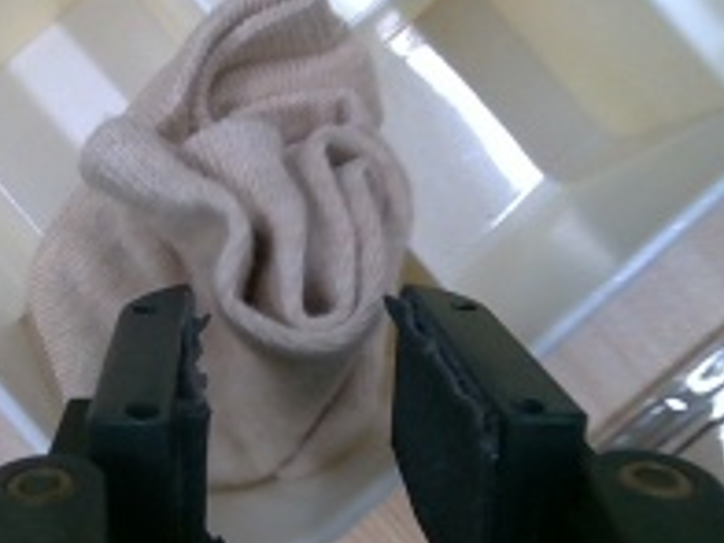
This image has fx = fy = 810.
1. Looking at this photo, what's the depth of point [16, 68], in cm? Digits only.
18.5
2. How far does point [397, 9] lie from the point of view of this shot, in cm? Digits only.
17.6
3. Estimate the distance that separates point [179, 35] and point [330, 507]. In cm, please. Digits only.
12.6
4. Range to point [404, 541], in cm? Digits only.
19.8
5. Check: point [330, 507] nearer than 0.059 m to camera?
No
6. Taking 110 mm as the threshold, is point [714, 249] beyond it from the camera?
Yes
